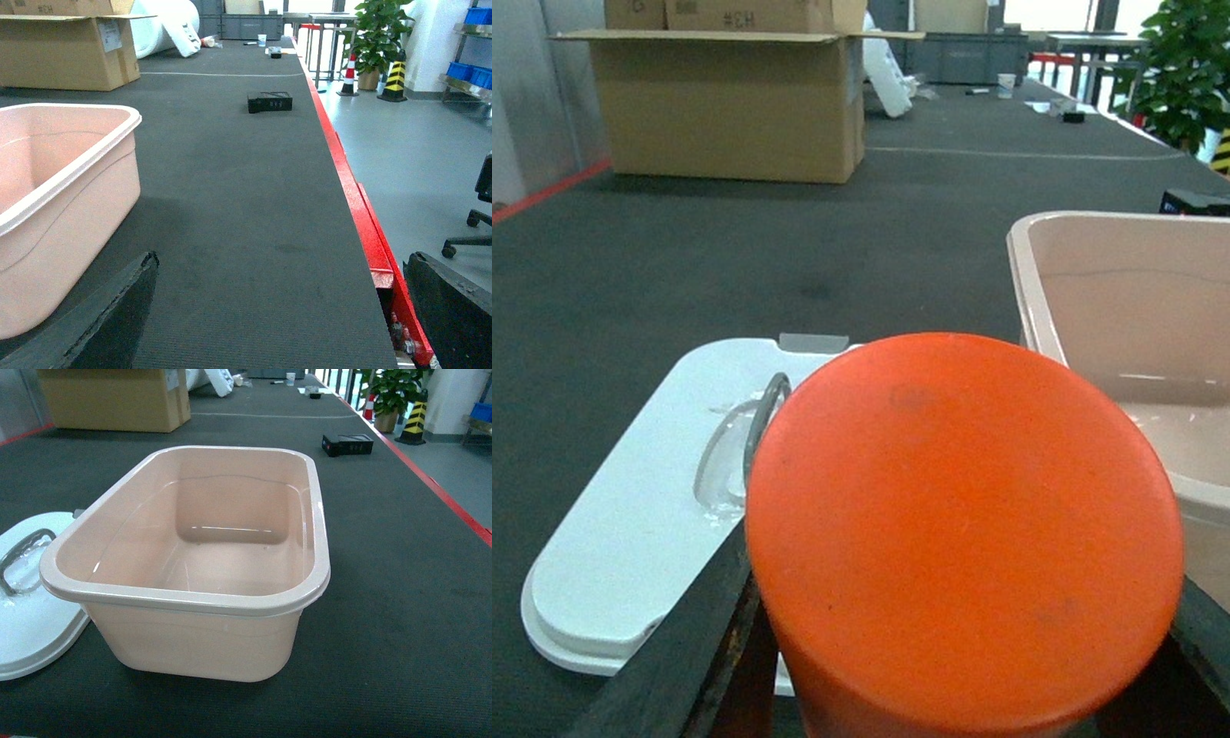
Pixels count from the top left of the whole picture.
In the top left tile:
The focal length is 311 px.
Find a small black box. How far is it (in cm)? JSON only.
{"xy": [269, 102], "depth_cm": 94.2}
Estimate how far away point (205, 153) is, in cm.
69.0
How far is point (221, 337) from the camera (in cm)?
30.9
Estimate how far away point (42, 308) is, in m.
0.299
